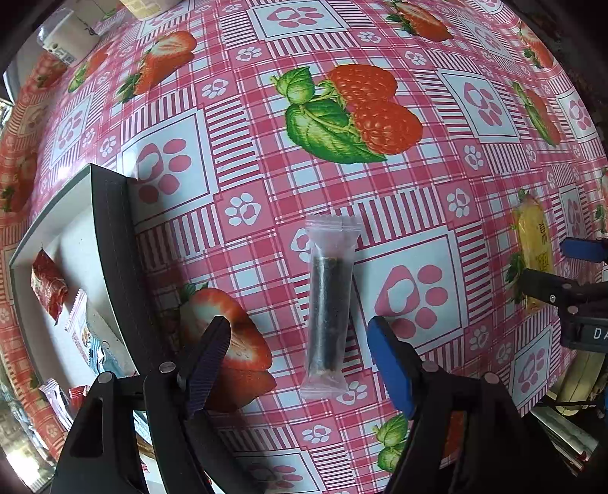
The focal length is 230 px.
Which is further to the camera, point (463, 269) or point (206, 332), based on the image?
point (463, 269)

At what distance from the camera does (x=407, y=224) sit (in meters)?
0.122

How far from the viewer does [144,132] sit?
0.400 ft

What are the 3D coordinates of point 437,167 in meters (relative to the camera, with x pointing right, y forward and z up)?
(0.086, 0.119, 0.057)

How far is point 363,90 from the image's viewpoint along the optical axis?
0.390 feet

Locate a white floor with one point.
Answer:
(81,250)

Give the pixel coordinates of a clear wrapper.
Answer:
[327, 304]

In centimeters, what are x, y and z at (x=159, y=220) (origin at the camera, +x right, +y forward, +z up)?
(-8.6, 12.5, 2.4)

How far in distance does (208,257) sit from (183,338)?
5.4cm

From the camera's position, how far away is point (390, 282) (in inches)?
4.83

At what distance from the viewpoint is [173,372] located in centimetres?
6.9

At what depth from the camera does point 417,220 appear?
0.398 feet

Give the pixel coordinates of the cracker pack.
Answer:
(532, 243)

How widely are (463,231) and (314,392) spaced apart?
13.2 cm

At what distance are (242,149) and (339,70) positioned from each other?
0.288 ft

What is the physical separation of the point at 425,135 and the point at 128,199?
0.199m

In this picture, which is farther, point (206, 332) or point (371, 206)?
point (371, 206)

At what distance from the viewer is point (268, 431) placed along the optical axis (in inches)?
4.99

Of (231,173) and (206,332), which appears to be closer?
(206,332)

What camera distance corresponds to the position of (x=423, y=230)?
121 millimetres
